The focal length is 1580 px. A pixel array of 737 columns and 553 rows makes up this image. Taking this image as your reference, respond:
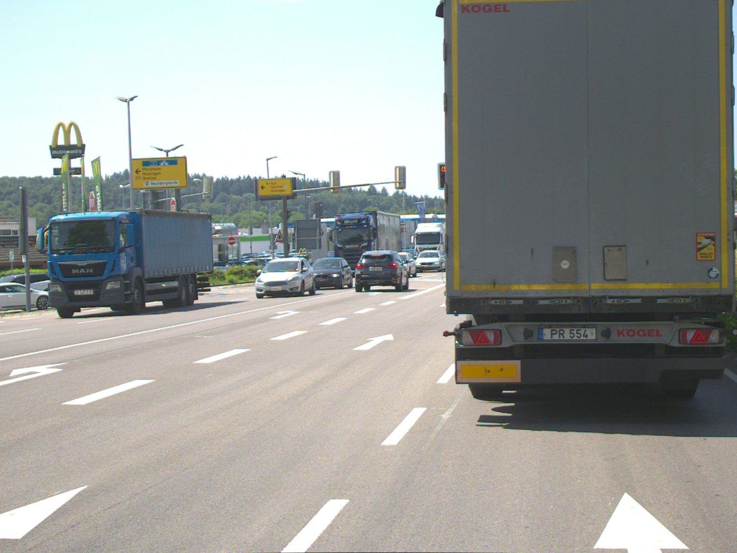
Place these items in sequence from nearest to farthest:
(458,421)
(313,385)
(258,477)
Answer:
1. (258,477)
2. (458,421)
3. (313,385)

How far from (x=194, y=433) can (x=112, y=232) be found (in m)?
34.7

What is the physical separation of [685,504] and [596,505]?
1.81 feet

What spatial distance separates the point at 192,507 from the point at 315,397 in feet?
24.9

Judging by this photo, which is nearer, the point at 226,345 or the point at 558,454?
the point at 558,454

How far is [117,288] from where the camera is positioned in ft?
151

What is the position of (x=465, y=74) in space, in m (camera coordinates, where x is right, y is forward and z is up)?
(0.84, 13.66, 1.74)

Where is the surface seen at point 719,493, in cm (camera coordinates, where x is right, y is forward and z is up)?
(227, 1018, -139)

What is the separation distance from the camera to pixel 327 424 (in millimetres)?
14543

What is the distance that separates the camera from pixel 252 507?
9685 mm

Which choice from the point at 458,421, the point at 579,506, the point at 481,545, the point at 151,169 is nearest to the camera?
the point at 481,545

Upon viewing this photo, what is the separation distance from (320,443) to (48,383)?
6.85m

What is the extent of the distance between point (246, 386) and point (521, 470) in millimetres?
7641

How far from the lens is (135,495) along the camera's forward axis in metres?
10.2

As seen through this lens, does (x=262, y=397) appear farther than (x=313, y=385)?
No

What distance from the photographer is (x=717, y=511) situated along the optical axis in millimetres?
9475

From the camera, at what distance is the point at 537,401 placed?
54.4ft

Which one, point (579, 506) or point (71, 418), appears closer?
point (579, 506)

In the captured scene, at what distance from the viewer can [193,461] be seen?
1193 centimetres

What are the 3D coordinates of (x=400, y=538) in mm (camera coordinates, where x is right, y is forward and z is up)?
(169, 8501, -1401)

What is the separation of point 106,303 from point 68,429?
32.3 m

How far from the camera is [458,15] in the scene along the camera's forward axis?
13.5 m

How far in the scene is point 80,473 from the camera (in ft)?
37.5
